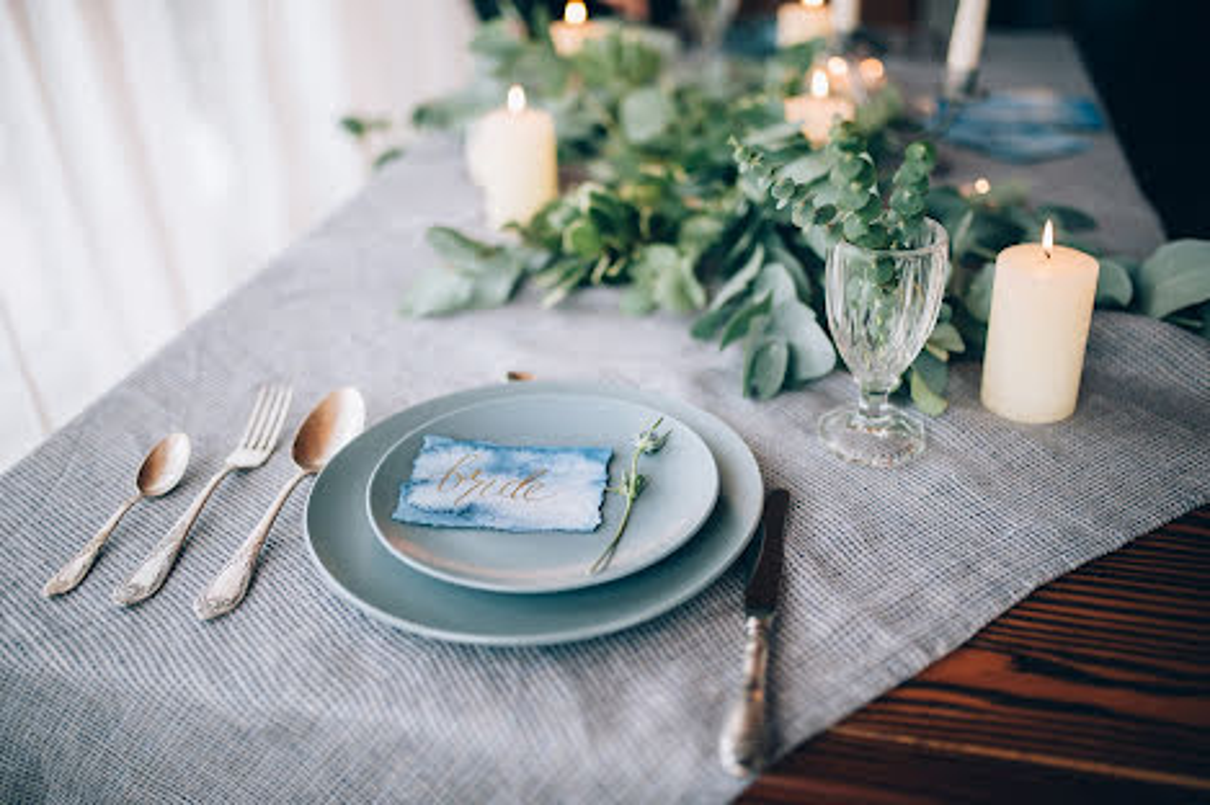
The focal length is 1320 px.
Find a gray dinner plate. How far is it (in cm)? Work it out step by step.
Position in the image: (506, 610)
Opposite edges: (310, 553), (754, 527)
Size in the image = √((754 - 310)² + (553 - 527)²) = 445 px
Actual size ≈ 24.8 cm
Depth = focal length · actual size / size in the image = 1320 · 24.8 / 445 = 73.6 cm
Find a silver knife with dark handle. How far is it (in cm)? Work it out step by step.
Position in the image: (757, 646)
Opposite edges: (739, 775), (777, 491)
Size in the image = √((777 - 739)² + (775 - 491)²) = 287 px
Actual size ≈ 14.4 cm
Depth = focal length · actual size / size in the image = 1320 · 14.4 / 287 = 66.2 cm
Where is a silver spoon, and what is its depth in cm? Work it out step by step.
Position in the image: (310, 463)
Opposite edges: (205, 617), (354, 390)
Size in the image = √((354 - 205)² + (617 - 390)²) = 272 px
Actual size ≈ 18.4 cm
Depth = focal length · actual size / size in the image = 1320 · 18.4 / 272 = 89.3 cm
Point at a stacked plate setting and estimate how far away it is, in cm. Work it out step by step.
Position in the image: (537, 563)
Opposite edges: (310, 543), (759, 496)
Size in the image = √((759 - 310)² + (543 - 496)²) = 451 px
Actual size ≈ 25.9 cm
Depth = focal length · actual size / size in the image = 1320 · 25.9 / 451 = 75.8 cm
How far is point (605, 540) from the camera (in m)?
0.763
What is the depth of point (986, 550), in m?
0.780
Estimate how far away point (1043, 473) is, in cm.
84.2
